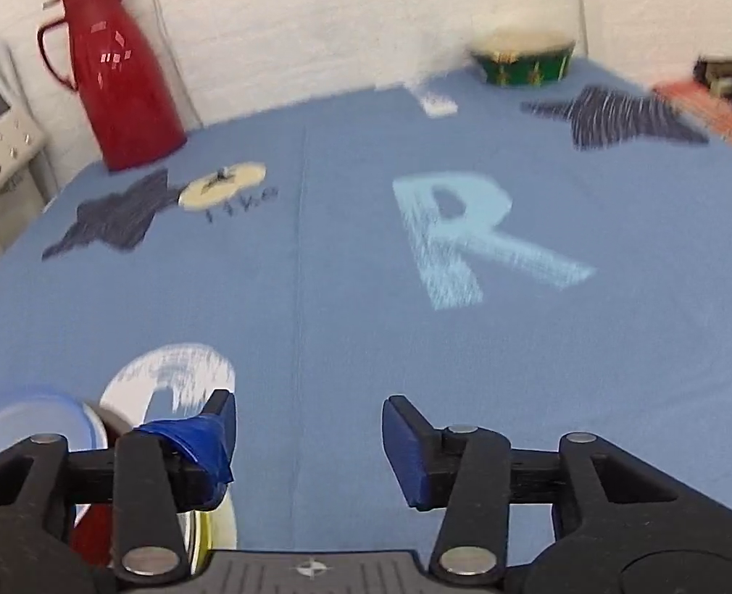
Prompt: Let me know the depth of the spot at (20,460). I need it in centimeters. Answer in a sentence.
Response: The estimated depth of the spot at (20,460) from the camera is 7.6cm.

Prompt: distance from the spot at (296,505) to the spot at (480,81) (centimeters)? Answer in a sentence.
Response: A string stretched from the spot at (296,505) to the spot at (480,81) would measure 67.8cm.

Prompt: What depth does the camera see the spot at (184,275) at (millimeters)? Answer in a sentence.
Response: From the viewpoint of this photo, the spot at (184,275) is 456mm away.

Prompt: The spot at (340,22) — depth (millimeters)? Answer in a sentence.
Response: From where the picture was taken, the spot at (340,22) is about 767mm away.

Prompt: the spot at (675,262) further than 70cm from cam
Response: Nope.

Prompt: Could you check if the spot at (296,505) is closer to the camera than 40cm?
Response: Yep.

